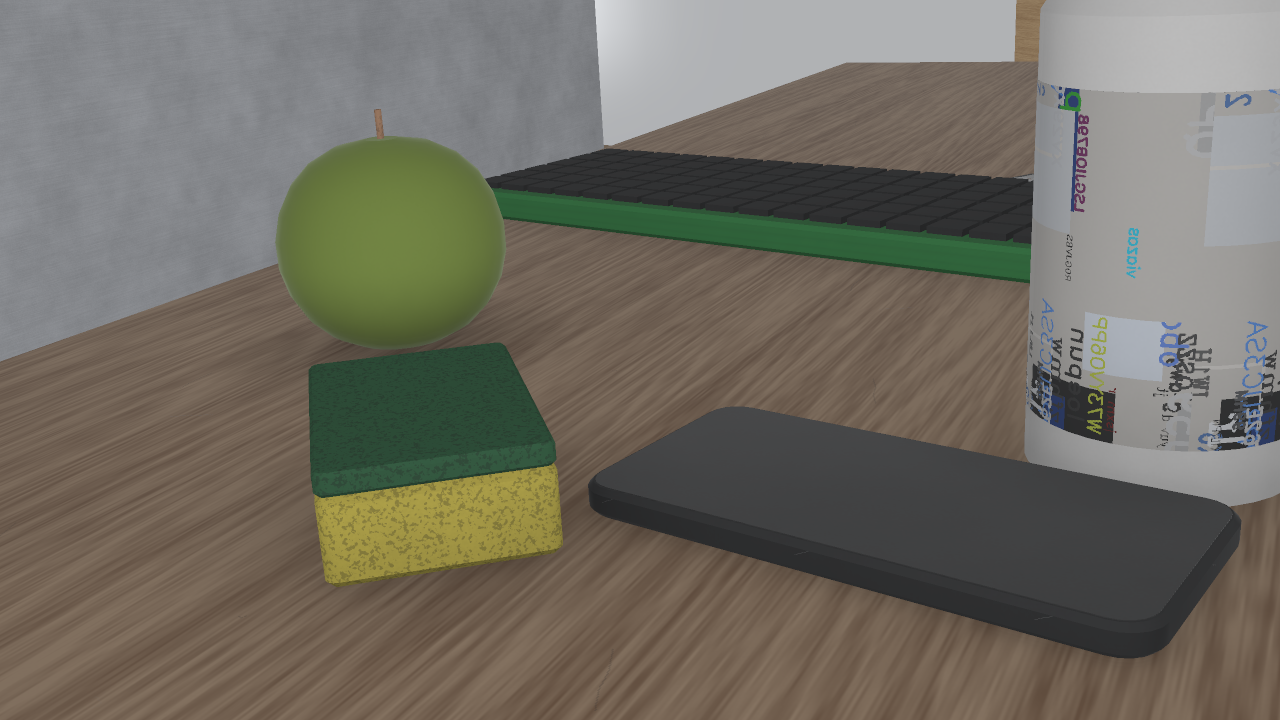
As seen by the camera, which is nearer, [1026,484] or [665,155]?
[1026,484]

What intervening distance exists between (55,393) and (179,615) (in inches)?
7.58

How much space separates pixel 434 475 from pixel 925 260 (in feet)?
0.993

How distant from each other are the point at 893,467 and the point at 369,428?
0.132m

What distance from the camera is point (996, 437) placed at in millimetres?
377

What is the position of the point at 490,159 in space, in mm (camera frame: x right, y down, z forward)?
(-147, -197, 1310)

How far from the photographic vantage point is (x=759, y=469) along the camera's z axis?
34.3 cm

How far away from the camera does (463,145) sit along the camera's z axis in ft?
4.156

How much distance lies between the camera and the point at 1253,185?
0.990ft

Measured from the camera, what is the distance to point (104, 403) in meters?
0.448

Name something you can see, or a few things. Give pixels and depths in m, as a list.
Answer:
- phone (933, 525): 0.306 m
- keyboard (786, 208): 0.607 m

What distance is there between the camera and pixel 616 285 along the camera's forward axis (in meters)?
0.559

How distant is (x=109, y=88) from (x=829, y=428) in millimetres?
693

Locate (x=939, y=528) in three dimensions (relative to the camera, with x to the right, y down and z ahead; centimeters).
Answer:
(6.8, 3.8, 30.5)

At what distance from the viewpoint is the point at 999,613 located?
0.903 feet

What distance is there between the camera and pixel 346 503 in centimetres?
30.4

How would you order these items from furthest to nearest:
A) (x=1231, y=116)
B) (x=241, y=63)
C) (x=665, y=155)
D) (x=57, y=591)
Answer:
(x=241, y=63) → (x=665, y=155) → (x=57, y=591) → (x=1231, y=116)

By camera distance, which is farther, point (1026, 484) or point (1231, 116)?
point (1026, 484)
